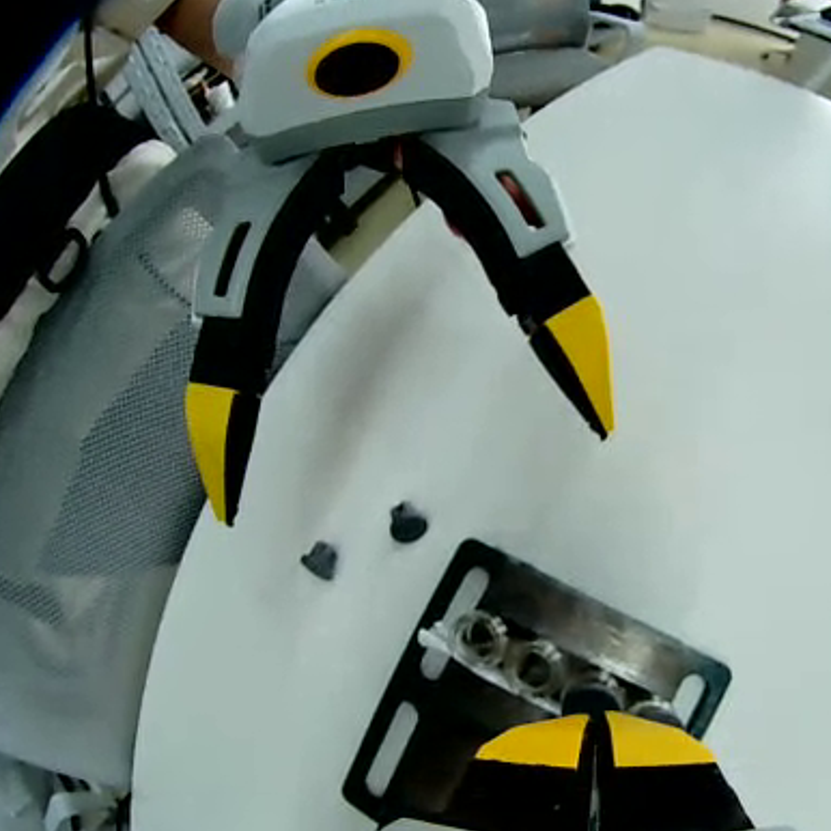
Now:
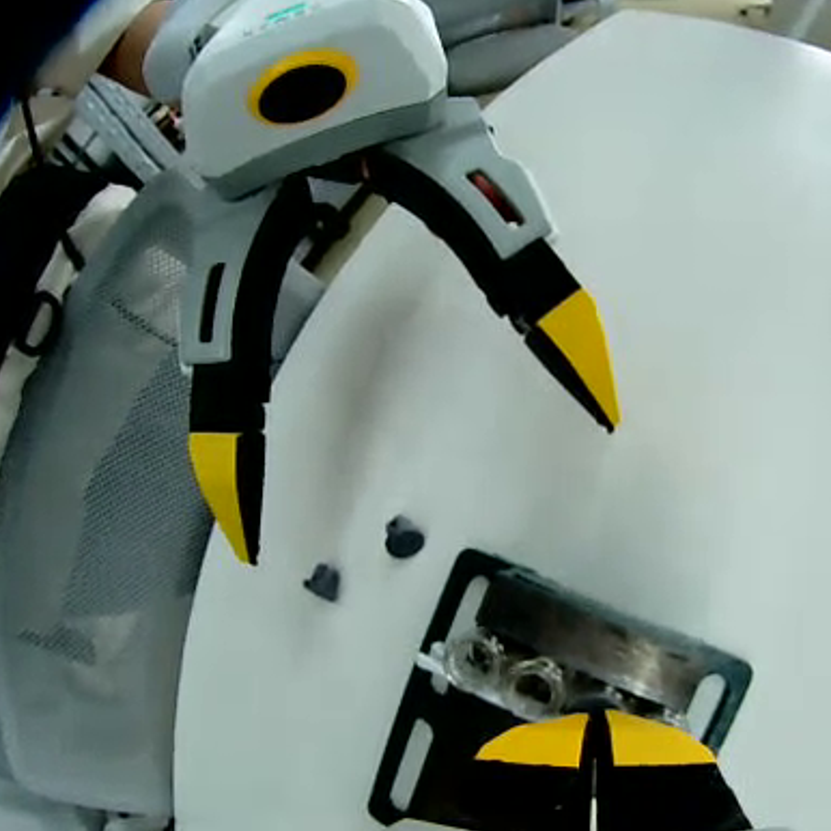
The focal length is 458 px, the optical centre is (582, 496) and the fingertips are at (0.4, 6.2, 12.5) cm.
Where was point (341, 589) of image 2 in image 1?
[338, 568]
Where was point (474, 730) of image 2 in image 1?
[465, 717]
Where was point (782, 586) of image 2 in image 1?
[763, 595]
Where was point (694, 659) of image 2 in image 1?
[685, 653]
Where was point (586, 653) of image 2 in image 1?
[584, 638]
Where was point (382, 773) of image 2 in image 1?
[360, 756]
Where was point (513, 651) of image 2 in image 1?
[515, 633]
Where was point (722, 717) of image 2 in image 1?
[702, 714]
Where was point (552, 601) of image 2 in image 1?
[551, 590]
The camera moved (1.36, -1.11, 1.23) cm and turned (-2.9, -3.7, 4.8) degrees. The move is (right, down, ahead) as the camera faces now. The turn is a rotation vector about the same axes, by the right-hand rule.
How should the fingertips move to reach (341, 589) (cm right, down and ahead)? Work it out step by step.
In image 1: (338, 568)
Lens distortion: large, but it has little effect on this depth
Corrected for the turn = (338, 568) rotated by (2.9, 3.7, -4.8) degrees = (382, 561)
Shift in x = 382 − 341 = 41 px
Pixels from centre = 382 − 582 = -200 px
Depth = (focal length × move right − pixels from centre × move ahead) ÷ shift = (458 × 1.36 − (-200) × 1.23) ÷ 41 = (622.88 − (-246)) ÷ 41 = 868.88 ÷ 41 = 21.2 cm
Right of the camera ≈ -12.6 cm
Down from the camera ≈ 4.9 cm
Offset = (right, down, depth) − fingertips = (-12.6, 4.9, 21.2) − (0.4, 6.2, 12.5) = (-13.0, -1.3, 8.7) cm
Is that point where the fingertips would close? no
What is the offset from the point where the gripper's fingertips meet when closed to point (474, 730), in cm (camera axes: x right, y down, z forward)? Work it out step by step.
In image 1: (465, 717)
Lens distortion: too large to triangulate
Depth ≈ 18.0 cm
Right of the camera ≈ -4.8 cm
Down from the camera ≈ 10.4 cm
Offset = (right, down, depth) − fingertips = (-4.8, 10.4, 18.0) − (0.4, 6.2, 12.5) = (-5.2, 4.2, 5.5) cm
Is that point where the fingertips would close? no
